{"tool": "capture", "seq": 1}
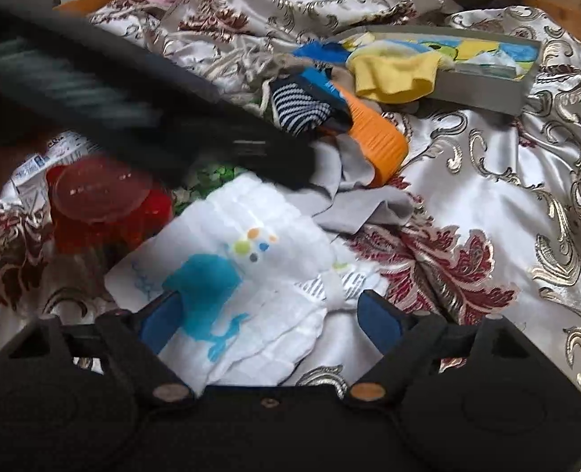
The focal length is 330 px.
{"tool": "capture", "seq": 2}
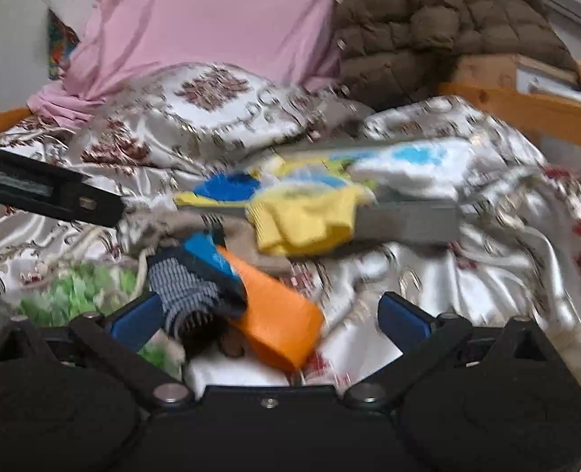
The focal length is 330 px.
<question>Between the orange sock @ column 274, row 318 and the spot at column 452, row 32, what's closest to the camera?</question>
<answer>That would be the orange sock @ column 274, row 318.</answer>
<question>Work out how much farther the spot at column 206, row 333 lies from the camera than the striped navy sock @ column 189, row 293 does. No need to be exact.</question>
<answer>2 inches more distance.</answer>
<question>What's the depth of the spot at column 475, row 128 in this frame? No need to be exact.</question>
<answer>Looks like 18 inches.</answer>
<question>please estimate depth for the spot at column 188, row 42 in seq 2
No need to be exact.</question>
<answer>The camera is 36 inches from the spot at column 188, row 42 in seq 2.</answer>
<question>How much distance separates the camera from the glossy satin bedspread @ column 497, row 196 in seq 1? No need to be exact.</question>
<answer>I'd estimate 9 inches.</answer>
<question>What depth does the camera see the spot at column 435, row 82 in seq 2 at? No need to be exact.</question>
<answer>It's about 25 inches away.</answer>
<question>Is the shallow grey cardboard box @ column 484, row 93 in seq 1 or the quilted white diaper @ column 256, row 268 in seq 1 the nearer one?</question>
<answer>It's the quilted white diaper.</answer>
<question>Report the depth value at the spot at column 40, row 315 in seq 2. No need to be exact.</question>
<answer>The depth is 7 inches.</answer>
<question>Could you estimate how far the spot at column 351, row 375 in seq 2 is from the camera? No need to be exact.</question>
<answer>About 8 inches.</answer>
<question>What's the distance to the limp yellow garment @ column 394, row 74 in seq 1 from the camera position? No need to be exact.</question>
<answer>It's about 11 inches away.</answer>
